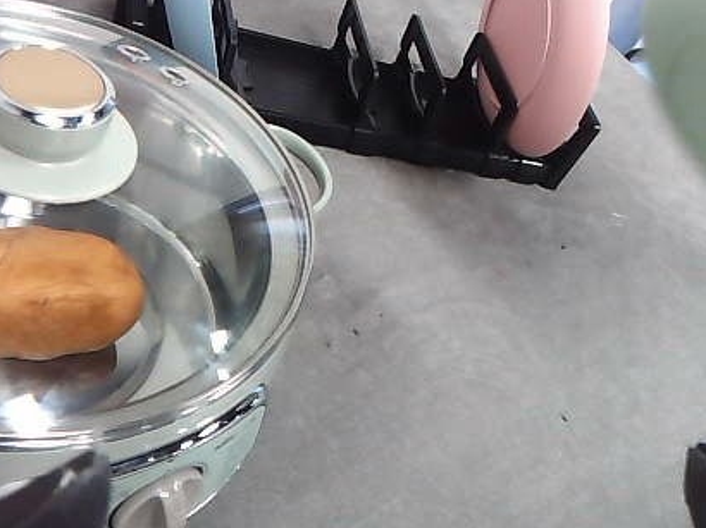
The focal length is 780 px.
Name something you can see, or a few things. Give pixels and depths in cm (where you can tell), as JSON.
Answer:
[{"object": "pink plate", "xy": [546, 33], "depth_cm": 63.2}, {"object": "potato", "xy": [31, 291], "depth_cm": 35.5}, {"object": "closed glass lid", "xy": [55, 214]}]

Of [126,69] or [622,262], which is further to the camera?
[622,262]

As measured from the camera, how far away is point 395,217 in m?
0.64

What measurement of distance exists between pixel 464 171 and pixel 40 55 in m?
0.46

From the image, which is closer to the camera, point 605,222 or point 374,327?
point 374,327

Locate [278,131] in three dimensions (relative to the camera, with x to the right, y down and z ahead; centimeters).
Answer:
(-4.2, -7.5, 44.7)

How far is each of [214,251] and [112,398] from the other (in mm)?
98

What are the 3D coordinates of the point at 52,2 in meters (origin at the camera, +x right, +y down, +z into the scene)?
(-0.239, -0.209, 0.651)

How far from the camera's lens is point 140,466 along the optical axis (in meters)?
0.29

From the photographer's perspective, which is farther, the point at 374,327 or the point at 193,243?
the point at 374,327

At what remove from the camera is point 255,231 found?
0.41 metres

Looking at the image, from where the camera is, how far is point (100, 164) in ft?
1.03

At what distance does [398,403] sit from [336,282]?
104 millimetres

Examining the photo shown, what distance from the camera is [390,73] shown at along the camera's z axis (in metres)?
0.75

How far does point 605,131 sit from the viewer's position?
2.866ft

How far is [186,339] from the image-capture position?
433mm

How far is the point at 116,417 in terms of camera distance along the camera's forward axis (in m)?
0.29

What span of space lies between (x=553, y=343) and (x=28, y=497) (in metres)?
0.55
